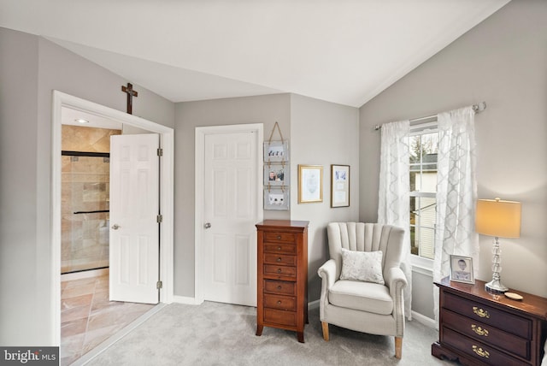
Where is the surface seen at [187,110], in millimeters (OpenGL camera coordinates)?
(-1049, 882, -2945)

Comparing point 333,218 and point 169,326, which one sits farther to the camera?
point 333,218

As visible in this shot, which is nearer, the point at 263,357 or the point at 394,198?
the point at 263,357

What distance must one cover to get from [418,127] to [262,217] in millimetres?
1935

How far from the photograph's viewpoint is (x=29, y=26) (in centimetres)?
151

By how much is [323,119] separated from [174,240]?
2.33m

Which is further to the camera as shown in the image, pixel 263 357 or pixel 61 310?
pixel 61 310

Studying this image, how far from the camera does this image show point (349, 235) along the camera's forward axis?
270cm

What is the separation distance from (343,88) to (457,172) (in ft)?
4.64

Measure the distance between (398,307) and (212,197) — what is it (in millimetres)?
2172

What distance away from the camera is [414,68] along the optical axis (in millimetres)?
2561

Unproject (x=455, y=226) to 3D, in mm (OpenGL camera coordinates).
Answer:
(1636, -389, -2172)

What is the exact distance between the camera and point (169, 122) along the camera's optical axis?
2906 millimetres

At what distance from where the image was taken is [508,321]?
5.30ft

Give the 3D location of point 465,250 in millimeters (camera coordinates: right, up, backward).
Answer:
(1671, -592, -2100)

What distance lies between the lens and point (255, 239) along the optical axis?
9.20 feet

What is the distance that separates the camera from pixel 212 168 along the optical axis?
2902mm

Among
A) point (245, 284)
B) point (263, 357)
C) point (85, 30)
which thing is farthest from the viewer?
point (245, 284)

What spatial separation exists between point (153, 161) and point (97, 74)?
1.07 m

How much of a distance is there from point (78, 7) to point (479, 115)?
3.04 metres

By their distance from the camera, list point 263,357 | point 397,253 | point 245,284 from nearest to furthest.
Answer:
point 263,357, point 397,253, point 245,284

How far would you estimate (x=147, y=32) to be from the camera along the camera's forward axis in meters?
1.69

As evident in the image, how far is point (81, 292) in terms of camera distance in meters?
3.20
